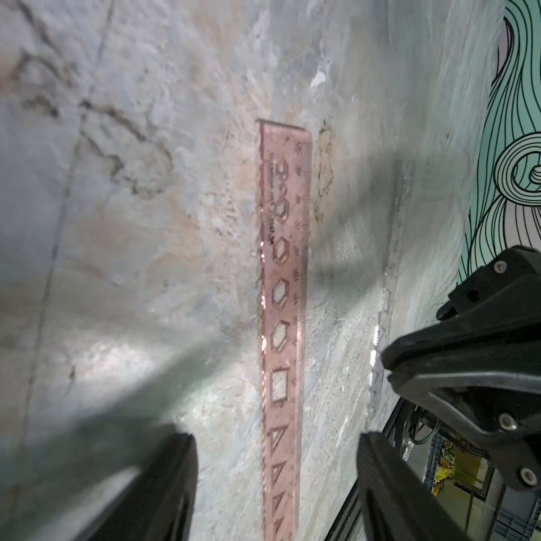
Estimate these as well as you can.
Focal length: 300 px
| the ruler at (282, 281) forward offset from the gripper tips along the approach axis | 4.9 cm |
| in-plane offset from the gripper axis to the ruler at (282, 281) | 0.3 cm right and 2.9 cm up |
